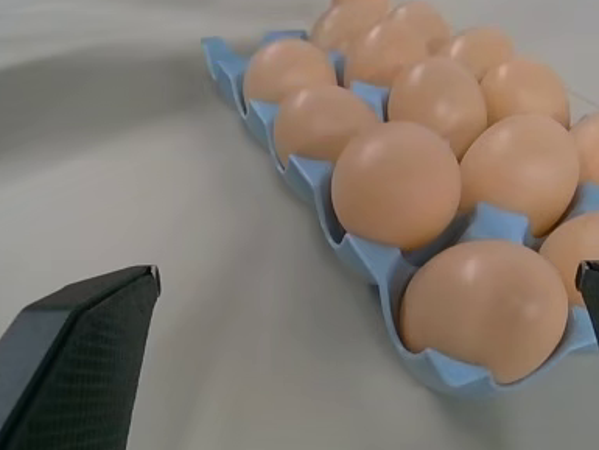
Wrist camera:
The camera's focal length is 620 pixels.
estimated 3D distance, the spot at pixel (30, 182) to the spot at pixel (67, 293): 7.6 inches.
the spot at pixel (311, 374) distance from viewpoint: 7.3 inches.
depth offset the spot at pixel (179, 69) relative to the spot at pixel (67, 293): 10.8 inches.
